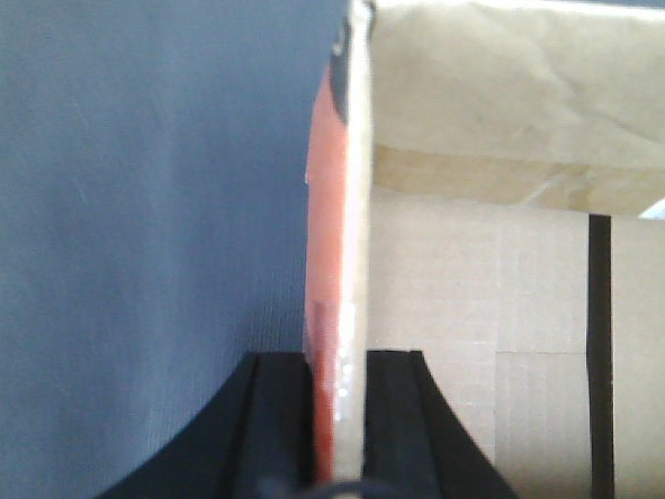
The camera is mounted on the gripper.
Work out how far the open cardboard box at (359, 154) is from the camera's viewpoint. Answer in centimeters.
About 9.4 cm
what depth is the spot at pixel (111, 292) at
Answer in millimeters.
About 326 mm
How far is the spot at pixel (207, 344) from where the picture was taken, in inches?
About 12.8 in
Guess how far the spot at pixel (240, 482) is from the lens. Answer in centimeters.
About 7.6 cm
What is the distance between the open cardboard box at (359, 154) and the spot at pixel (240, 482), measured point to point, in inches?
About 2.1 in
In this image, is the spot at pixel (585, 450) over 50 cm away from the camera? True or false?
False
